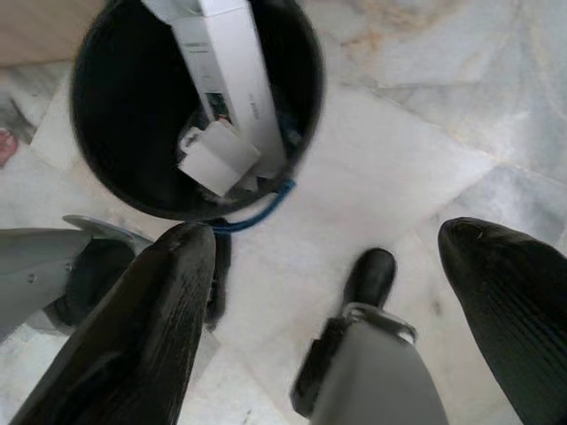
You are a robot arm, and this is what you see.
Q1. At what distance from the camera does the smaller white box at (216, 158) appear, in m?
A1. Approximately 0.550 metres

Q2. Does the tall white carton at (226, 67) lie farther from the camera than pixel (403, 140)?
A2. No

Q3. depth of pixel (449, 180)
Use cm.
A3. Approximately 61.2 centimetres

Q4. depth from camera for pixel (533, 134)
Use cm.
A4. Approximately 59.6 centimetres

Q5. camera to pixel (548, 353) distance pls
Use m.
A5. Approximately 0.060 metres

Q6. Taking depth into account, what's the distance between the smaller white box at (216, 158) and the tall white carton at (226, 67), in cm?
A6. Approximately 14.8 centimetres

